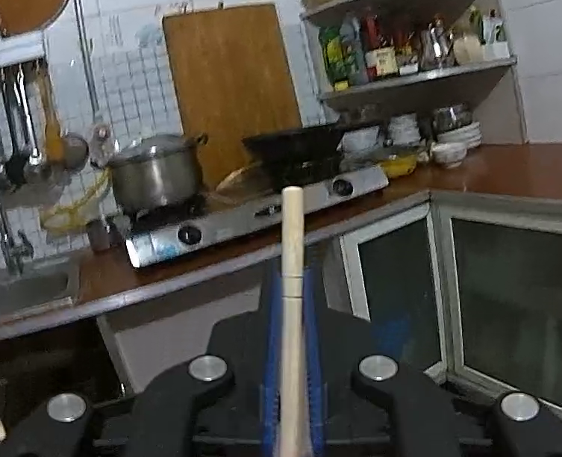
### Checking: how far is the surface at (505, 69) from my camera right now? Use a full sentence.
In this image, the depth of the surface at (505, 69) is roughly 1.47m.

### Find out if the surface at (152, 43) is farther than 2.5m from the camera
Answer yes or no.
No

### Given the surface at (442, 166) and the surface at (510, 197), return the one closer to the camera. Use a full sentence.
Measured from the camera, the closer of the surface at (442, 166) and the surface at (510, 197) is the surface at (510, 197).

